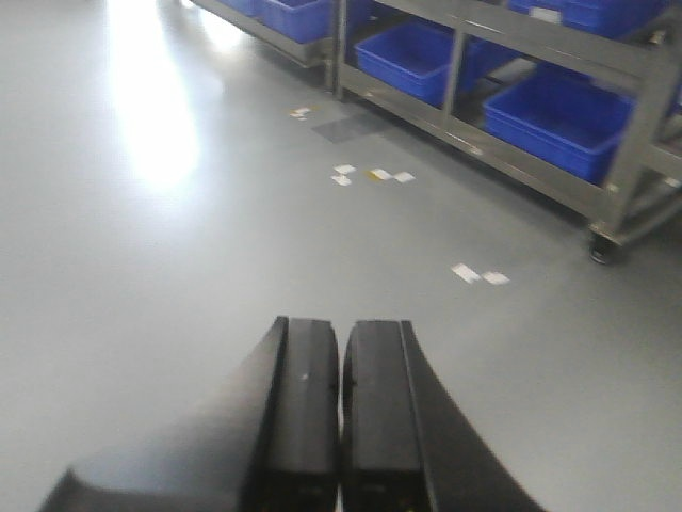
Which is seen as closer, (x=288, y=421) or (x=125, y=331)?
(x=288, y=421)

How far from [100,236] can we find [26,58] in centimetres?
166.5

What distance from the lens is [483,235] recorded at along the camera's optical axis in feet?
5.396

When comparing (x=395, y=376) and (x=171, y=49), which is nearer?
(x=395, y=376)

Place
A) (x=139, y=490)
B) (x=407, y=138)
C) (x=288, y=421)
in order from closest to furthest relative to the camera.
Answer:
(x=139, y=490)
(x=288, y=421)
(x=407, y=138)

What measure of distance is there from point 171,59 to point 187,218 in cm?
144.6

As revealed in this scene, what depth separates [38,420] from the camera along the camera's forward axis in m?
1.070

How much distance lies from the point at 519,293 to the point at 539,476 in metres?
0.522

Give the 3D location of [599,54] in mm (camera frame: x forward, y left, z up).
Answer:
(1411, -716, 476)

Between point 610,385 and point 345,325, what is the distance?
0.616 metres

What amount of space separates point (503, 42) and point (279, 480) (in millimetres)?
1754

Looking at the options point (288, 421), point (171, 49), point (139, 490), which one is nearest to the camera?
point (139, 490)

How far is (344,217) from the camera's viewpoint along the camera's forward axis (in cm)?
169.2

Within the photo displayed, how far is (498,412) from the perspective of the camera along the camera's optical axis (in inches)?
44.83

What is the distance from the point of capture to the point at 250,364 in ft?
0.336

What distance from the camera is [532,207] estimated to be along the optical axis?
5.827ft

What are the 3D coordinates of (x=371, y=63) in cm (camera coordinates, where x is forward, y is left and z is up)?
(214.7, -17.2, 69.4)

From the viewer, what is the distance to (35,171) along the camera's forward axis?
182.5 cm

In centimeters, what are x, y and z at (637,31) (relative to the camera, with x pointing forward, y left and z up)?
(148.5, -86.2, 56.8)

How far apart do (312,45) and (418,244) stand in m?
1.222

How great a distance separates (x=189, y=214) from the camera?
1663 millimetres

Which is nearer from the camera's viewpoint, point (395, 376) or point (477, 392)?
point (395, 376)

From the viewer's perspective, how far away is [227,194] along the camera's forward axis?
5.792 ft
